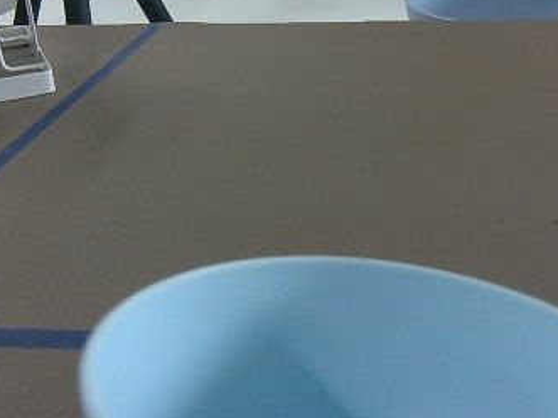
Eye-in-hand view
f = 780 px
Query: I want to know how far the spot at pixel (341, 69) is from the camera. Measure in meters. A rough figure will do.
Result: 0.49 m
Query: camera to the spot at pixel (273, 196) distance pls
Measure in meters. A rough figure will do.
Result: 0.34 m
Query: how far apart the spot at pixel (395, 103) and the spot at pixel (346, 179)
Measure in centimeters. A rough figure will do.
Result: 10 cm
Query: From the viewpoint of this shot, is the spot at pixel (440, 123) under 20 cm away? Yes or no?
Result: No
